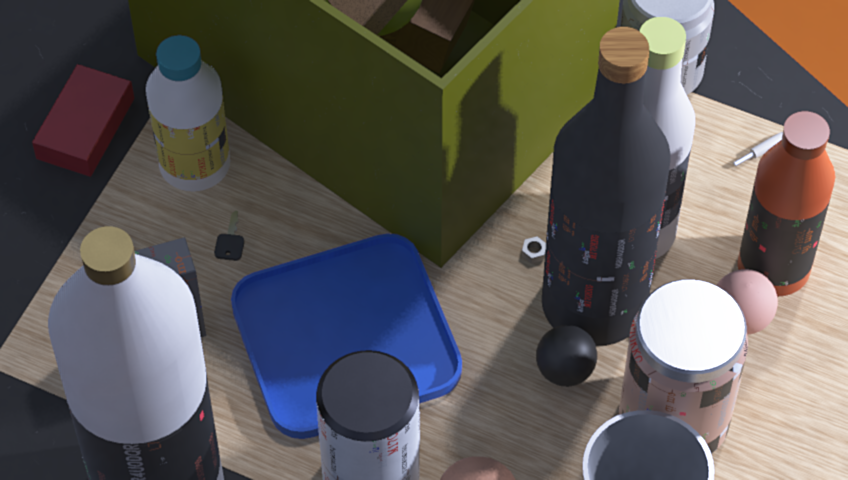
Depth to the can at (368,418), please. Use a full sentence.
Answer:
The can at (368,418) has a depth from the camera of 1.48 metres.
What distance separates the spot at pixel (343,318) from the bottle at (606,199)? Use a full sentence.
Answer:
Going straight from the spot at pixel (343,318) to the bottle at (606,199) covers 0.25 metres.
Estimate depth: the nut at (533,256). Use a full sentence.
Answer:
The nut at (533,256) is at a depth of 1.68 metres.
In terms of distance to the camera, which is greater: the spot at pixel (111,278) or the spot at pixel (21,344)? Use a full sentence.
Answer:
Depth comparison of the spot at pixel (111,278) and the spot at pixel (21,344): the farther is the spot at pixel (21,344).
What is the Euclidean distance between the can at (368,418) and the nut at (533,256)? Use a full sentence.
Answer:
Taking depth into account, the can at (368,418) and the nut at (533,256) are 0.25 metres apart.
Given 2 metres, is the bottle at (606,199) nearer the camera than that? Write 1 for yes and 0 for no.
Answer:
1
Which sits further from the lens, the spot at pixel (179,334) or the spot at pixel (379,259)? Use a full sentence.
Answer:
As for the spot at pixel (379,259) and the spot at pixel (179,334), the farther away is the spot at pixel (379,259).
